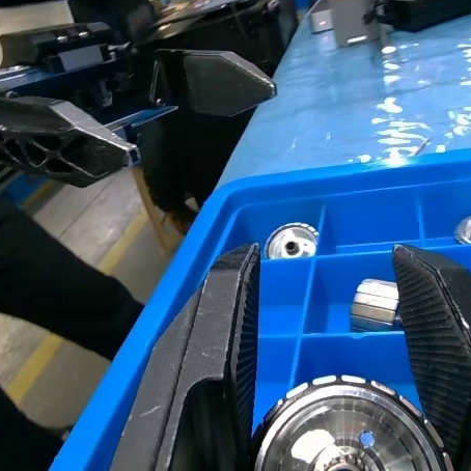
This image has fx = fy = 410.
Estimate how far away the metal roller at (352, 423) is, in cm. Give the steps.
Actual span ≈ 2.8 cm
Opposite edges: (265, 423), (430, 423)
Apparent span = 430 − 265 = 165 px
Distance = focal length × actual span ÷ apparent span = 410 × 2.8 ÷ 165 = 7.0 cm
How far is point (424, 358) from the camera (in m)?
0.080
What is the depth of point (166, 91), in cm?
19.0
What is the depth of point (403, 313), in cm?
9.3
